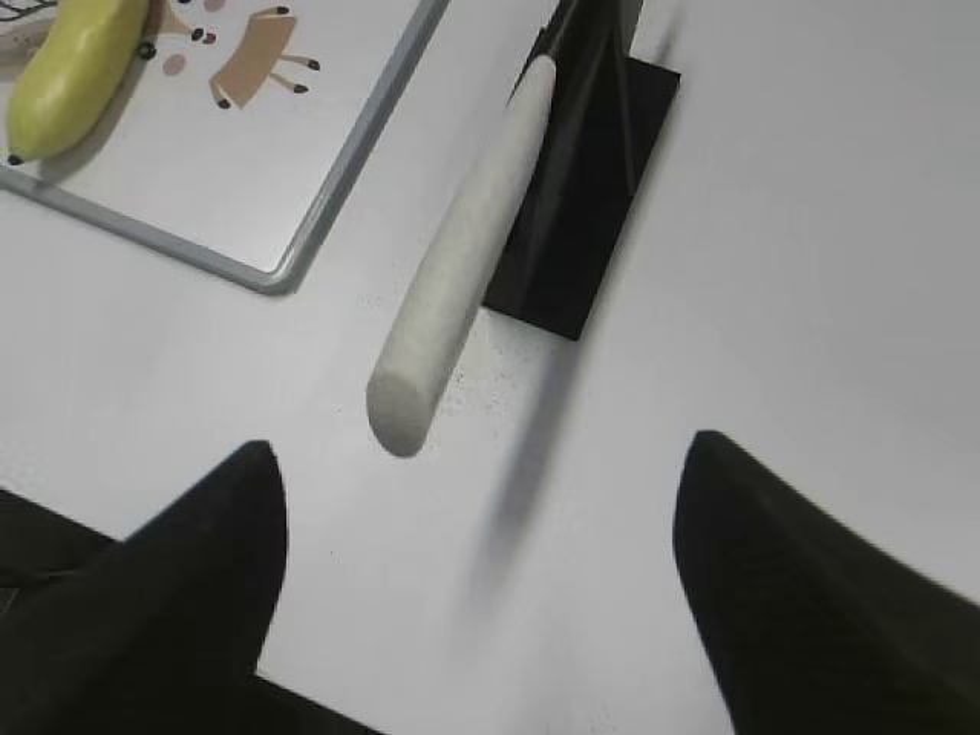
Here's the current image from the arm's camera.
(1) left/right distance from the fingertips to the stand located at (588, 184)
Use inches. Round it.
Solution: Right 2 inches
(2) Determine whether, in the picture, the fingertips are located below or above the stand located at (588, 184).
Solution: Below
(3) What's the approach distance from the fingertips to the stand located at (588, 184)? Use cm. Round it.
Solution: About 25 centimetres
